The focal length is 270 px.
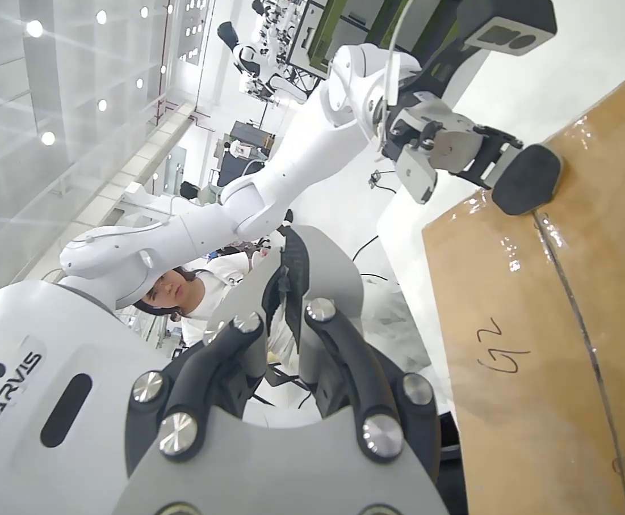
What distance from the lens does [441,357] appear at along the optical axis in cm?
44.4

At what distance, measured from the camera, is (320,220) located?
2861 millimetres

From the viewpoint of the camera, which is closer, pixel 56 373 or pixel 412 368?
pixel 56 373

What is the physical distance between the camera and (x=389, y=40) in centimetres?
147.5

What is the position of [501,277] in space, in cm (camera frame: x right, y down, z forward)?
(16.6, 1.8, 24.4)

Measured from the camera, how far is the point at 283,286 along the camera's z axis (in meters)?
0.110

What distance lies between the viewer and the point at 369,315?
97.0cm

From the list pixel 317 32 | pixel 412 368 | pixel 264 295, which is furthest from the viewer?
pixel 317 32

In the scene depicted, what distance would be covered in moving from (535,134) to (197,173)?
6683 mm

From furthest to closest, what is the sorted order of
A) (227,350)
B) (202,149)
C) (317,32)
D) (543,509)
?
(202,149)
(317,32)
(543,509)
(227,350)

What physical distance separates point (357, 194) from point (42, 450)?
224.6 cm

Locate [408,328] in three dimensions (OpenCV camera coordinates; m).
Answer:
(0.306, 0.232, 0.906)

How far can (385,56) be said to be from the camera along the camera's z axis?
303 mm

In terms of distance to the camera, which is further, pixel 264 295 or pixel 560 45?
pixel 560 45

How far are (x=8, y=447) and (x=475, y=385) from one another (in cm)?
40.5

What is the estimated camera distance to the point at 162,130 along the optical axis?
5542mm

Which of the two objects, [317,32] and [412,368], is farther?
[317,32]

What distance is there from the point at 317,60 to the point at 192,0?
546.0 centimetres

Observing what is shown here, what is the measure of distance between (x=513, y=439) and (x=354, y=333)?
0.718ft

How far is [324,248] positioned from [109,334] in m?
0.339

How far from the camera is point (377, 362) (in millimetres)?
74

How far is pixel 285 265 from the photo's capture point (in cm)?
11.6

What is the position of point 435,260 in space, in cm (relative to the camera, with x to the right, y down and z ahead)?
(14.0, 0.3, 32.2)
